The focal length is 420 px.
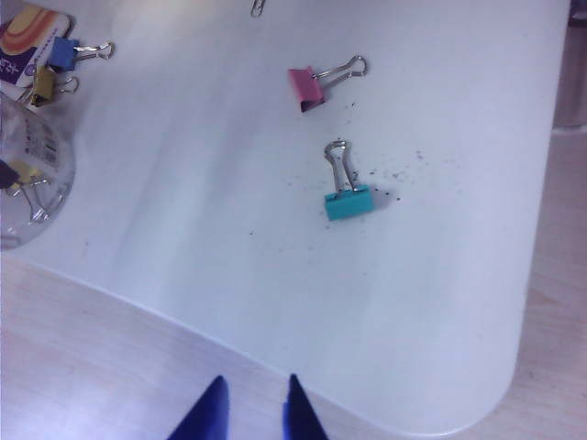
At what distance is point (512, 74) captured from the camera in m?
0.238

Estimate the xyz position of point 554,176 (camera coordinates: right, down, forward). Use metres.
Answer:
(0.168, -0.028, 0.275)

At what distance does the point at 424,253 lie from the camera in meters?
0.222

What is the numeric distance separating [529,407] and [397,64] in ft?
0.713

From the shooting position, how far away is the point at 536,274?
0.261 metres

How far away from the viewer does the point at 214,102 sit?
0.281m

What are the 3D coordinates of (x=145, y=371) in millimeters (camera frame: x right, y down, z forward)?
(-109, 109, 299)

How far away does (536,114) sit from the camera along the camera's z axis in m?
0.229

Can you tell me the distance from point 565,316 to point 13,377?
1.284 ft

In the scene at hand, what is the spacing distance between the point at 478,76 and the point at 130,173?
226 millimetres

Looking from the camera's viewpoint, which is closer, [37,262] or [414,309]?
[414,309]

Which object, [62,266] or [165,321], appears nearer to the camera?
[62,266]

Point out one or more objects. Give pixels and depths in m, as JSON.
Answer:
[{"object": "blue clip", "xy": [63, 54], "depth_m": 0.315}, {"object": "teal clip", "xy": [348, 203], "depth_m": 0.226}]

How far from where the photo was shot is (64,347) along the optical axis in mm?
318

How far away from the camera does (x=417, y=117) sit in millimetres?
244

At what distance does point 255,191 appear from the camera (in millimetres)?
255

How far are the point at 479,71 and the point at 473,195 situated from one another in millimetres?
77

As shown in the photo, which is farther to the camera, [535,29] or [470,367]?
[535,29]
